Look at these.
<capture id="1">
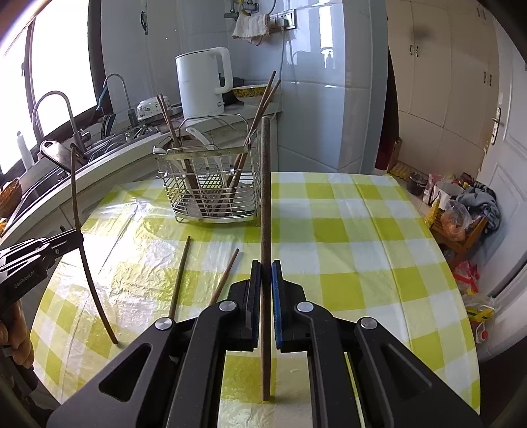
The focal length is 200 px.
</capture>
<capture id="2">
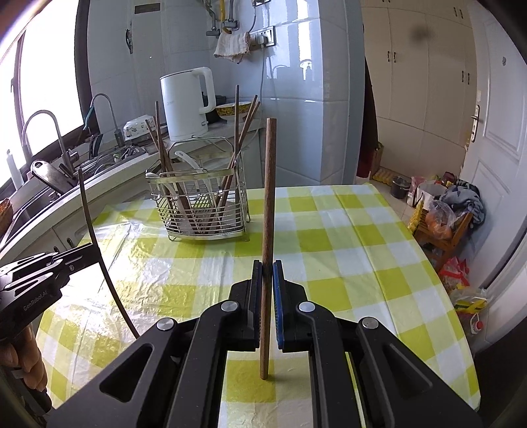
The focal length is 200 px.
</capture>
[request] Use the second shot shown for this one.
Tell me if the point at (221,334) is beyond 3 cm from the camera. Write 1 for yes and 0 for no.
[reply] 1
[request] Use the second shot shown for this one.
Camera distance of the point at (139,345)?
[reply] Its depth is about 5.1 cm.
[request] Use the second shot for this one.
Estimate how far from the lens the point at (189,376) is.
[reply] Close to 4.2 cm.
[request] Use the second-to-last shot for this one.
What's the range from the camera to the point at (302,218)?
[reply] It's about 35.7 cm away.
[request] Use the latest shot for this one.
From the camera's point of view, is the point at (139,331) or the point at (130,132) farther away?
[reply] The point at (130,132) is further.
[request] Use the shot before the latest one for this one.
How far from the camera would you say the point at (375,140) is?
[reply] About 70.0 cm.
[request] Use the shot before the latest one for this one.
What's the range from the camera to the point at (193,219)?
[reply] Approximately 33.3 cm.
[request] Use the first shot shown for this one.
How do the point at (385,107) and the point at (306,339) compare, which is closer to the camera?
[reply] The point at (306,339), by the look of it.
